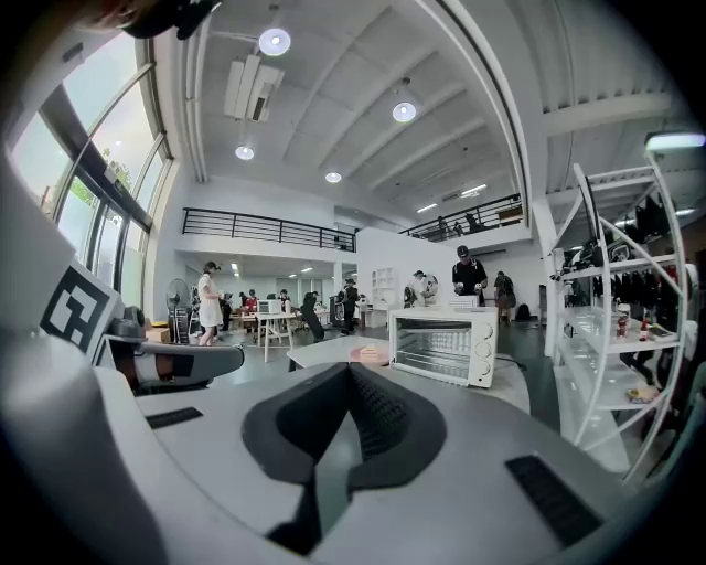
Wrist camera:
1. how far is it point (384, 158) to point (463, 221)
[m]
My estimate is 3.37m.
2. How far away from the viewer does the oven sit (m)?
0.74m from the camera.
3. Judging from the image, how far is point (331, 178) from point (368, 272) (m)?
Straight line: 3.47m.
